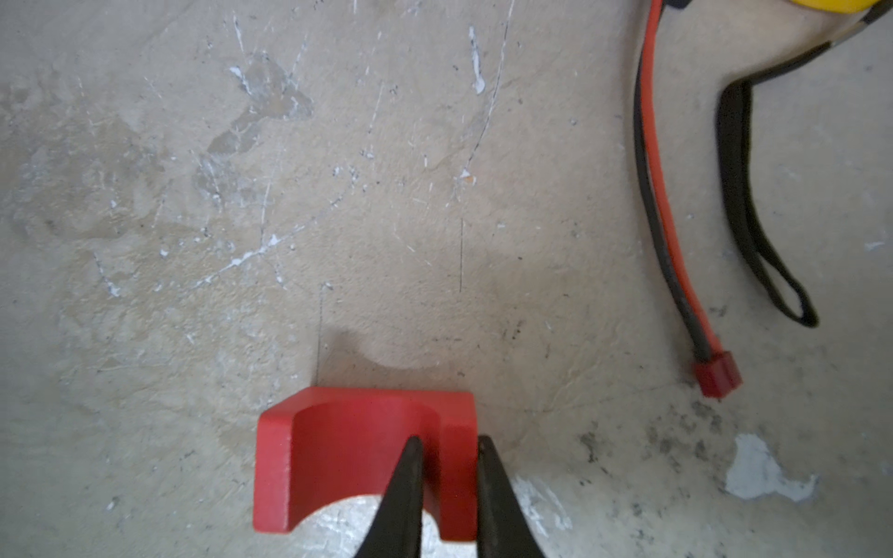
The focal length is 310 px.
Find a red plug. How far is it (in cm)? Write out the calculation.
Location: (717, 373)
Endpoints: (711, 358), (725, 396)
Size in pixels = sqrt((725 - 711)^2 + (396 - 358)^2) = 40 px
Real size ≈ 1.3 cm
Depth = focal length * real size / size in pixels = 310 * 1.3 / 40 = 10.1 cm
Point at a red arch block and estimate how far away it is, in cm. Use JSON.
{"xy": [333, 436], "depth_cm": 9.9}
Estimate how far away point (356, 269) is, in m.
0.119
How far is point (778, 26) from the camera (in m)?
0.122
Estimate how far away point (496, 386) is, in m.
0.114
